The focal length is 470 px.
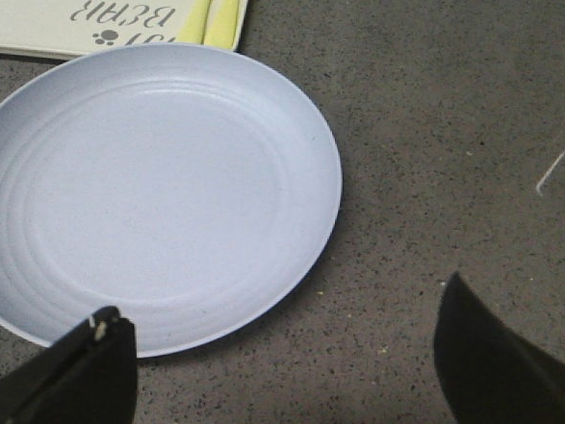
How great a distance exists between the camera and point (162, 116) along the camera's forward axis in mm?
340

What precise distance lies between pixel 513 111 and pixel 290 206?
0.637 feet

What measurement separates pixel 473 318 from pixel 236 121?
10.42 inches

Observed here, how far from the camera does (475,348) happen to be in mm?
96

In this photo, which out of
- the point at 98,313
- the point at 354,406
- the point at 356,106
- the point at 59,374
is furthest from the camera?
the point at 356,106

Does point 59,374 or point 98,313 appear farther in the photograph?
point 98,313

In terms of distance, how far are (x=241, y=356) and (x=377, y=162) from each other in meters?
0.16

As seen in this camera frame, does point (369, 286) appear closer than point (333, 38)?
Yes

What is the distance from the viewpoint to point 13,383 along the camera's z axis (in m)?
0.08

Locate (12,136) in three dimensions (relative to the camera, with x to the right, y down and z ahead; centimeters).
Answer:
(-17.2, -4.8, 29.9)

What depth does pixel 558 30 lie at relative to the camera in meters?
0.42

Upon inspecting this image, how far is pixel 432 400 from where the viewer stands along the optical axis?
244 millimetres

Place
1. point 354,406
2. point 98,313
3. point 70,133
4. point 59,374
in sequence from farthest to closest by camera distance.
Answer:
point 70,133
point 354,406
point 98,313
point 59,374

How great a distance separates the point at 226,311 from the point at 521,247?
0.18m

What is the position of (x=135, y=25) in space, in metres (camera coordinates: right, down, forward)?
(-0.121, -0.154, 0.389)

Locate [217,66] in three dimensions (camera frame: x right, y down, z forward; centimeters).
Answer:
(-4.6, -10.3, 33.5)

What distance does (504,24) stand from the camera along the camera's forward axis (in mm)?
418

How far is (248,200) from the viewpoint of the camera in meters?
0.30

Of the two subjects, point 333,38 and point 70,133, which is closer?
point 70,133

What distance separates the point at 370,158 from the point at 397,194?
3.4 cm

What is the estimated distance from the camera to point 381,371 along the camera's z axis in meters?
0.25

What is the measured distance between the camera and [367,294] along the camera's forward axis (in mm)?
274

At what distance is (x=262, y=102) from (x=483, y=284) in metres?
0.18
